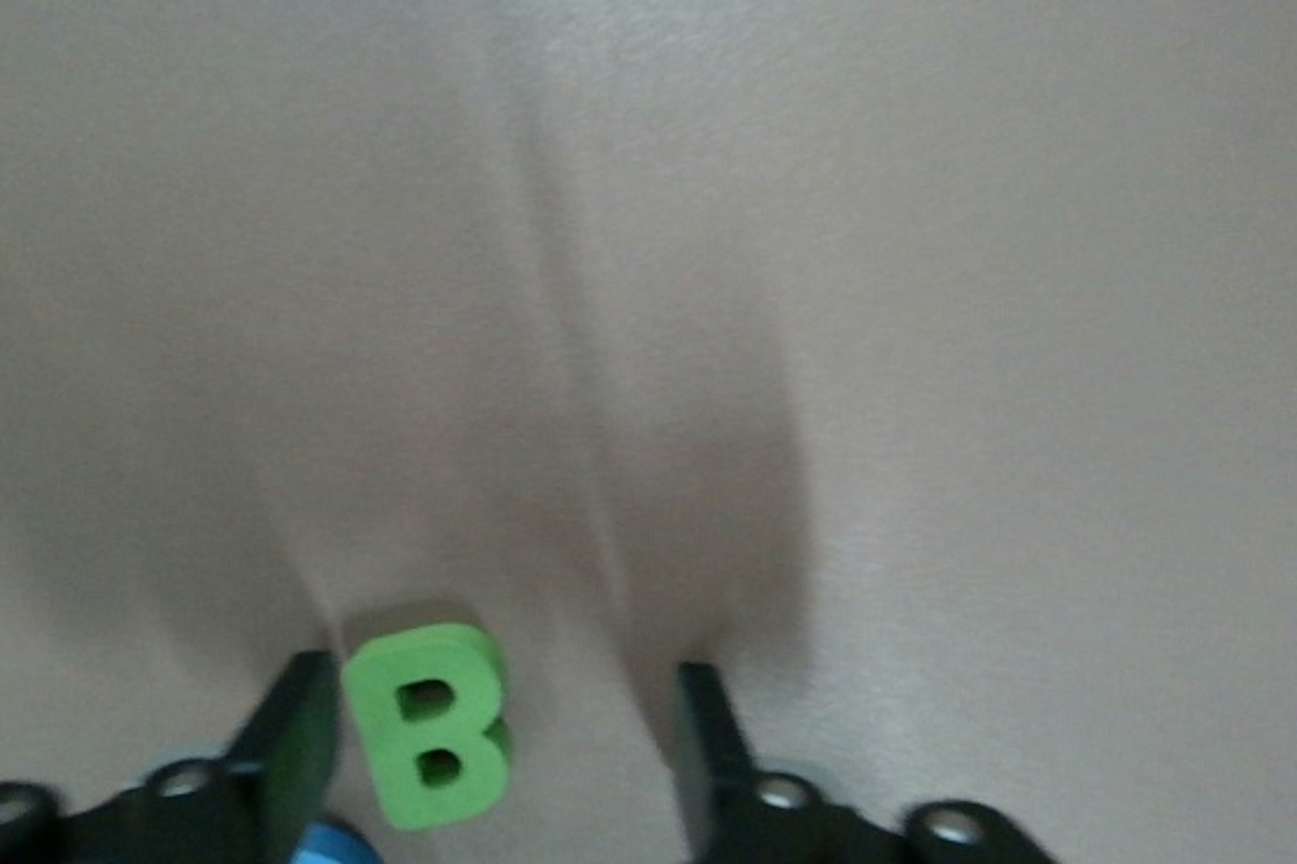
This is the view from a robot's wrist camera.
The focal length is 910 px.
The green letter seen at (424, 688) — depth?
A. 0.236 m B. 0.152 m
B.

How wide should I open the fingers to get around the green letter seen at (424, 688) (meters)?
0.023 m

